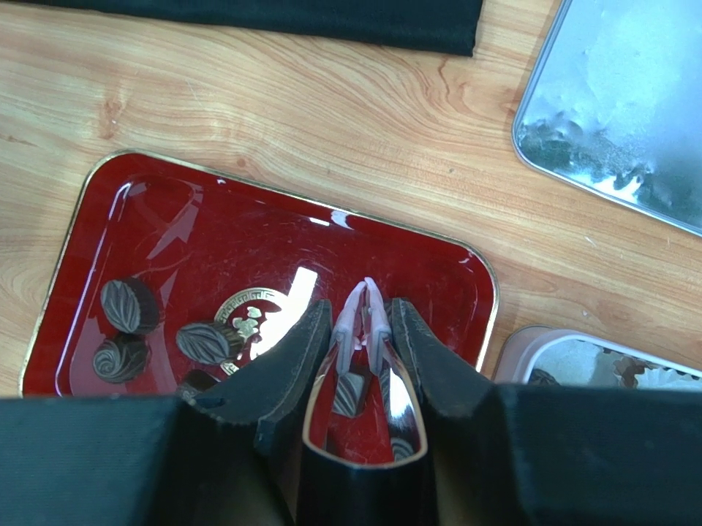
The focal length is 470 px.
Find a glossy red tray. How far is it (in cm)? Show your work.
Pixel: (239, 250)
Edges: (55, 273), (493, 273)
Size in pixels = 493 - 55 = 438 px
Real size ≈ 24.5 cm
Depth = focal length * real size / size in pixels = 470 * 24.5 / 438 = 26.3 cm
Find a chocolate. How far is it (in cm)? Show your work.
Pixel: (129, 302)
Edges: (126, 278), (133, 333)
Size in pixels = sqrt((133 - 126)^2 + (333 - 278)^2) = 55 px
Real size ≈ 3.1 cm
Depth = focal length * real size / size in pixels = 470 * 3.1 / 55 = 26.5 cm
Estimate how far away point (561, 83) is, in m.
0.26
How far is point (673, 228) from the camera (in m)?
0.25
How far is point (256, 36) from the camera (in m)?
0.29
